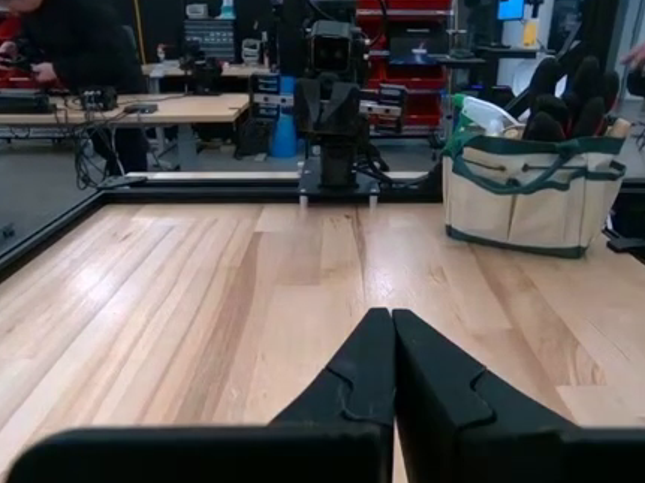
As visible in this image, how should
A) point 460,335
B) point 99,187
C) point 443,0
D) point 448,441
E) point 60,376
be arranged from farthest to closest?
point 443,0, point 99,187, point 460,335, point 60,376, point 448,441

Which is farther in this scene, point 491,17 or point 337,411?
point 491,17

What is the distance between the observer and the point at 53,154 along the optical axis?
4511mm

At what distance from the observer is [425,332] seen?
0.09 metres

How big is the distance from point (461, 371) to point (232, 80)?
4.51m

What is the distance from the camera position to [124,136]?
233.6 cm

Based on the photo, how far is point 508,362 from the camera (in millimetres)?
387

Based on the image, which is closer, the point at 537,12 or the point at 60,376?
the point at 60,376

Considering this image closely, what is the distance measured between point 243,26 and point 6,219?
8.754ft

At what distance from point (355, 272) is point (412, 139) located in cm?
430.3

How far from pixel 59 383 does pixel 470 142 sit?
1.485 ft

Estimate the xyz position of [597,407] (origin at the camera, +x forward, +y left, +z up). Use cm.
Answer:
(33.7, -20.0, -12.1)

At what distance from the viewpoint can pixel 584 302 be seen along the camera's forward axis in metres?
0.47

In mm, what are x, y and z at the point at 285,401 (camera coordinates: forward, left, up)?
(352, 27, -117)

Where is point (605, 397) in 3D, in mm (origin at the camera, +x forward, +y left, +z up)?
(346, -211, -116)

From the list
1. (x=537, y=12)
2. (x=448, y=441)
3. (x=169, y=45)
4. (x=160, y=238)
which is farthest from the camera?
(x=169, y=45)

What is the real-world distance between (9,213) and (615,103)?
3.58 metres

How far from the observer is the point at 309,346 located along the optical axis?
16.35 inches

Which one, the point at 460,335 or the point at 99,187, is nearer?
the point at 460,335

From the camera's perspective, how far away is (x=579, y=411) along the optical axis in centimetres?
33.3

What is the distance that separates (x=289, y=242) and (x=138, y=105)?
6.054ft

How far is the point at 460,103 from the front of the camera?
23.63 inches

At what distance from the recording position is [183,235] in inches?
25.42
